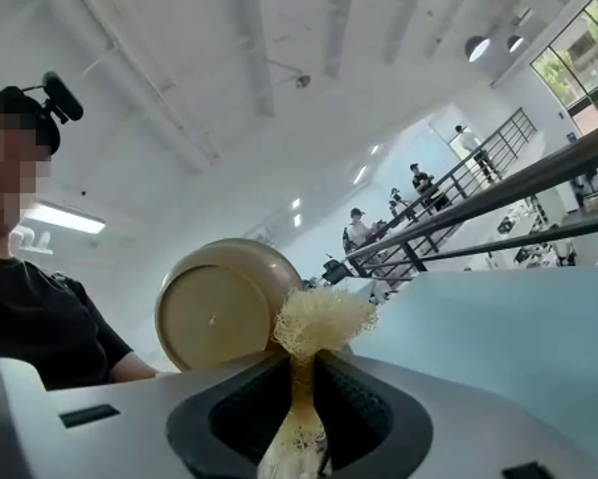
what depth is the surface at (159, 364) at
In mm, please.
Looks like 2647 millimetres.

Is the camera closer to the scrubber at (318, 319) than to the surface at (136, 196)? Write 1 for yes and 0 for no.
1

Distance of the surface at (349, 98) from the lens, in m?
Its depth is about 3.264 metres.

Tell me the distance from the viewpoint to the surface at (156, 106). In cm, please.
Approximately 159.1 centimetres.

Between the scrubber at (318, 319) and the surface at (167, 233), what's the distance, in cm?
It comes to 351.1 centimetres.

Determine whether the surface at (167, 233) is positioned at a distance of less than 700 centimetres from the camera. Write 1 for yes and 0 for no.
1

